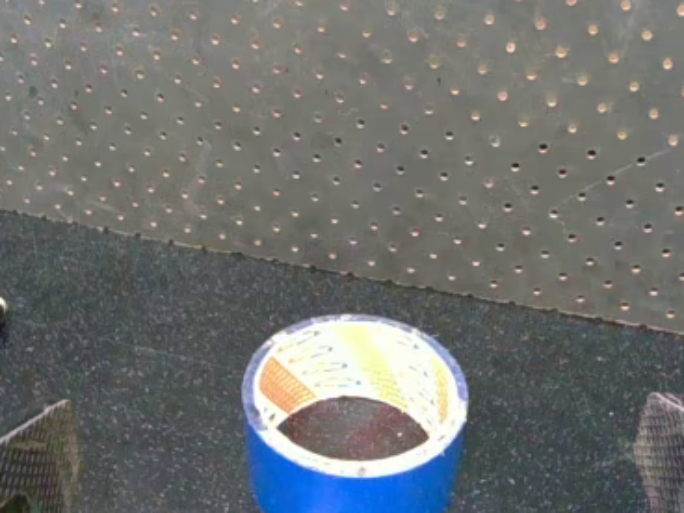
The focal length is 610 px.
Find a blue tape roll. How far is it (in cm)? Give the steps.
Location: (339, 502)
Edges: (246, 430), (461, 430)
Size in the image = 461 - 246 = 215 px
Real size ≈ 8.3 cm
Depth = focal length · real size / size in the image = 610 · 8.3 / 215 = 23.5 cm
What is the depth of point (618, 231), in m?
0.343
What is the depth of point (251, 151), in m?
0.382
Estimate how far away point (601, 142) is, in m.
0.325
